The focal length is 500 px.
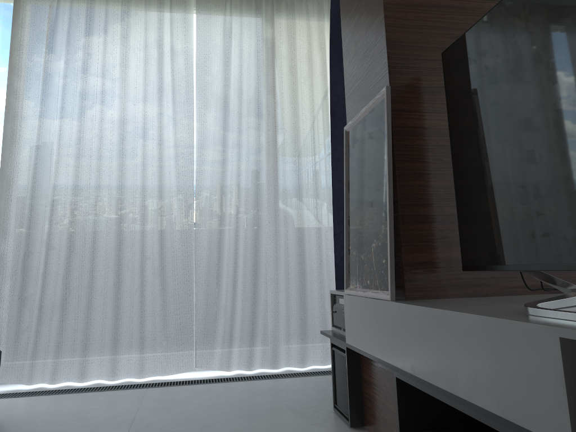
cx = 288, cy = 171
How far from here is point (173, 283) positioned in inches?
120

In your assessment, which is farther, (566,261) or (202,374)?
(202,374)

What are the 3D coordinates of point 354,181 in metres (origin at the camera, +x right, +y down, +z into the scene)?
(0.27, 0.04, 1.99)

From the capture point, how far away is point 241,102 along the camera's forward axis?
333 cm

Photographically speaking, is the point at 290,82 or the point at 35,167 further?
the point at 290,82

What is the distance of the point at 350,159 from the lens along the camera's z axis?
207 cm

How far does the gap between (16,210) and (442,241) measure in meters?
2.53

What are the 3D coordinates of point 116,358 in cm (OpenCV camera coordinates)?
(-99, 108, 288)

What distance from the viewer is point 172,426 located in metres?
2.02

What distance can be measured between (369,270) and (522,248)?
0.63 metres

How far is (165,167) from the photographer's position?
315 cm

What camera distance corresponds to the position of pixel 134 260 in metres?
3.05

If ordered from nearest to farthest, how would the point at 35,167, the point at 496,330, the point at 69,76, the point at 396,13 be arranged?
the point at 496,330 → the point at 396,13 → the point at 35,167 → the point at 69,76

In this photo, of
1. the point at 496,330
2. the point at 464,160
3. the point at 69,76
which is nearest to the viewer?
the point at 496,330

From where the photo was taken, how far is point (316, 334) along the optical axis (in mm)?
3148

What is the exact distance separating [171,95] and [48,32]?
86 cm

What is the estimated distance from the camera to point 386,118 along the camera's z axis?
1.65 m

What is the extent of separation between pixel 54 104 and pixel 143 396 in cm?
184

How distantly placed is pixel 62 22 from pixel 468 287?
2.98 m

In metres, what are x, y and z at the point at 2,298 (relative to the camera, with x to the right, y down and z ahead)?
(-1.65, 0.73, 2.86)

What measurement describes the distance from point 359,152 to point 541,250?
897 millimetres

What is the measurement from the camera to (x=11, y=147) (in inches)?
119

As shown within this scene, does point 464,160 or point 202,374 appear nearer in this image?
point 464,160
